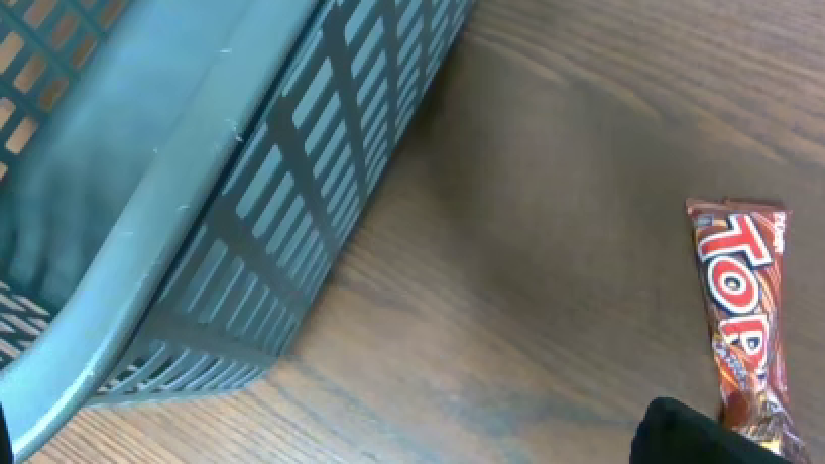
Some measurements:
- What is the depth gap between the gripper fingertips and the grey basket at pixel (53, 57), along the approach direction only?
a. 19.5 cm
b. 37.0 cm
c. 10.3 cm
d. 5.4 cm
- b
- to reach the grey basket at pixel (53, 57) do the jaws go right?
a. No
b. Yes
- a
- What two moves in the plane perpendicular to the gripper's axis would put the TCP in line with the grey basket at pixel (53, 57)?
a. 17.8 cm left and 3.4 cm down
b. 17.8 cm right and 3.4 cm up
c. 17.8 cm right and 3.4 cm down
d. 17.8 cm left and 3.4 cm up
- a
